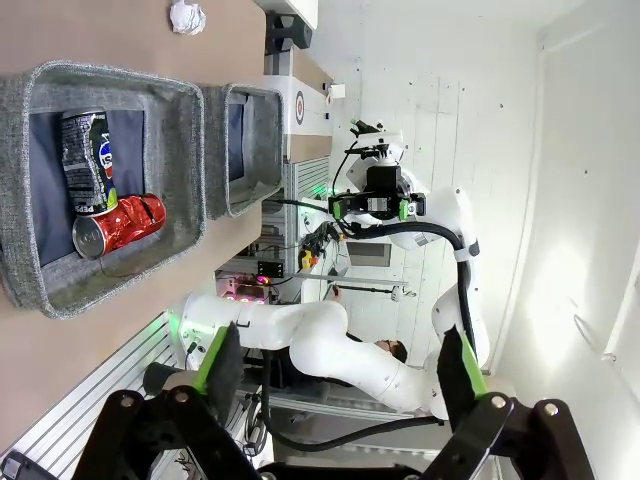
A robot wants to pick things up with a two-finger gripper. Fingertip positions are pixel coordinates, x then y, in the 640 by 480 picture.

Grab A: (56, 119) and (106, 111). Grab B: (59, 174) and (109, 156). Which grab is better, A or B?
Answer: B

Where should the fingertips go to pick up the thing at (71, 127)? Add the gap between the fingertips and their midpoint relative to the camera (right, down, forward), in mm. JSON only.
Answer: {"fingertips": [[59, 182], [113, 163]], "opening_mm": 86, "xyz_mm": [-253, -78, 329]}

